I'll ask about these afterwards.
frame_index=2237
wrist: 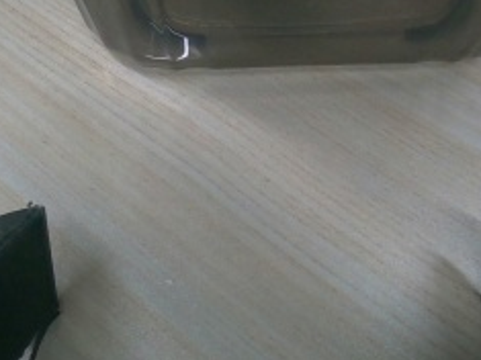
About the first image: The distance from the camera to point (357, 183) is 4.4 in.
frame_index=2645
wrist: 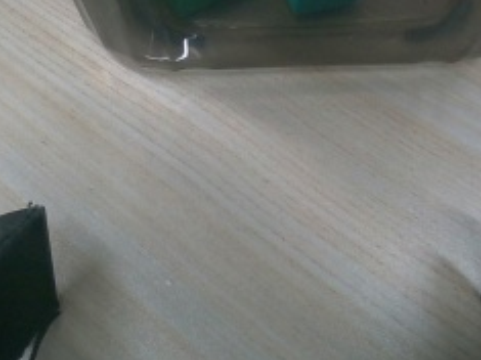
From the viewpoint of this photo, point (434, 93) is 4.9 in away.
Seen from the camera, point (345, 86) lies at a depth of 5.0 in.
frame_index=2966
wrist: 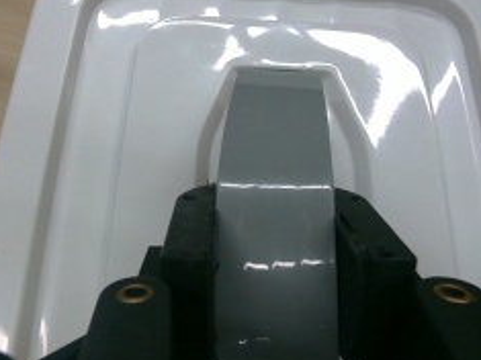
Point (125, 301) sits 2.7 in from the camera.
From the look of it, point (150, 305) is 2.6 in from the camera.
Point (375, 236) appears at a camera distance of 3.2 in.
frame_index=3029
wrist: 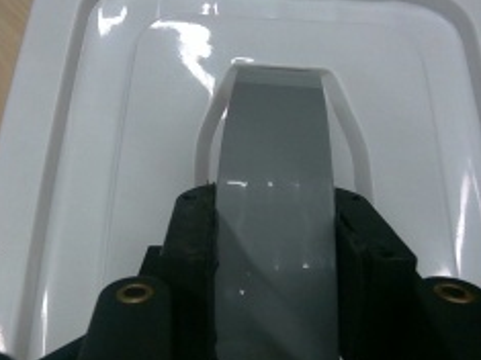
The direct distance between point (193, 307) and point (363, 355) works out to 1.2 in.
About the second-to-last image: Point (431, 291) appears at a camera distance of 2.8 in.
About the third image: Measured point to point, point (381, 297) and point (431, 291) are 0.3 in apart.
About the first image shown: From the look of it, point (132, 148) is 4.5 in from the camera.
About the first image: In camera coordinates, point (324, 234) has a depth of 4.2 in.
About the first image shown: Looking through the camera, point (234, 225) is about 4.2 in away.
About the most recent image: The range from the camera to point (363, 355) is 3.1 in.
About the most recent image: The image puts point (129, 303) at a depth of 2.7 in.
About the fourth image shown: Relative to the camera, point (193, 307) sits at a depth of 3.0 in.
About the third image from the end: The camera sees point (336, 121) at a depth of 4.7 in.
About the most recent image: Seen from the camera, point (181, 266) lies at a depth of 3.0 in.
